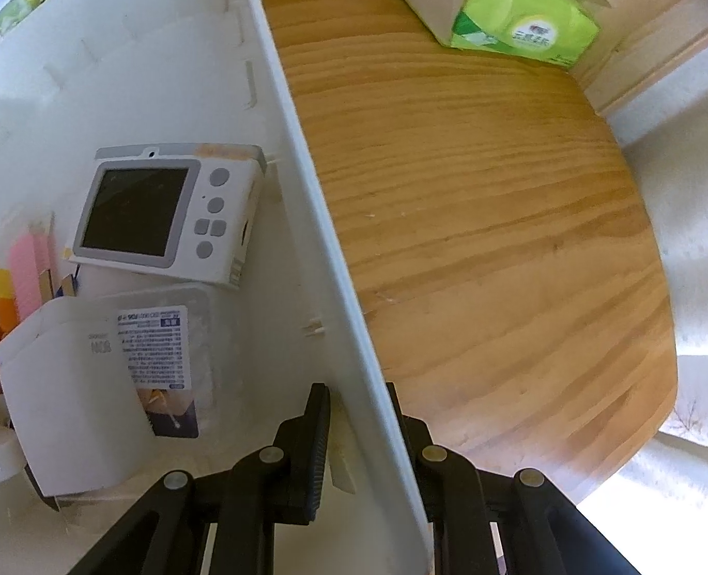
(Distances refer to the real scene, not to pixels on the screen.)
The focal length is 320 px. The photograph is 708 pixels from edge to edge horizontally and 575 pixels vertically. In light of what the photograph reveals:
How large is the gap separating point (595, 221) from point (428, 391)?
22.2 centimetres

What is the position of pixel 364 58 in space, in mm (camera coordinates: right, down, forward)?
(9, -196, 221)

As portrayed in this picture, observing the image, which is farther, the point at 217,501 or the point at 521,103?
the point at 521,103

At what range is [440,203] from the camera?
207mm

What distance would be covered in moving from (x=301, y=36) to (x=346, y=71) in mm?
65

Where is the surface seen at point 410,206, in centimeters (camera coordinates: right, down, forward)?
(3.7, -5.4, 20.4)

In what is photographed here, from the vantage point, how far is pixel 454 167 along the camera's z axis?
21.2 centimetres

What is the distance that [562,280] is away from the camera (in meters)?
0.215

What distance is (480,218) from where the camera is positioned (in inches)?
8.27

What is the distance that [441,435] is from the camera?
19.2 cm

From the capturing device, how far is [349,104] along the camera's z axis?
210 millimetres

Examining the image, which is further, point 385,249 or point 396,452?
point 385,249

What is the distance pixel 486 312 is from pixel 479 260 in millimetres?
36

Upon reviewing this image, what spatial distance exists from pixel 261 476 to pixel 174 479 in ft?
0.073

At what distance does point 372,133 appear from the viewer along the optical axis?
0.207 metres

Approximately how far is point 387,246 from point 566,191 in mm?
179

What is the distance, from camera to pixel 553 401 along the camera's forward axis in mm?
203

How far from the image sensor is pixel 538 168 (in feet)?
0.744

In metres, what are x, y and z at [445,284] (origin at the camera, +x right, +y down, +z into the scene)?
(0.059, -0.002, 0.200)

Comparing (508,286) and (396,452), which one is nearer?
(396,452)

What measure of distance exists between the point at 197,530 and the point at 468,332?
0.613 feet
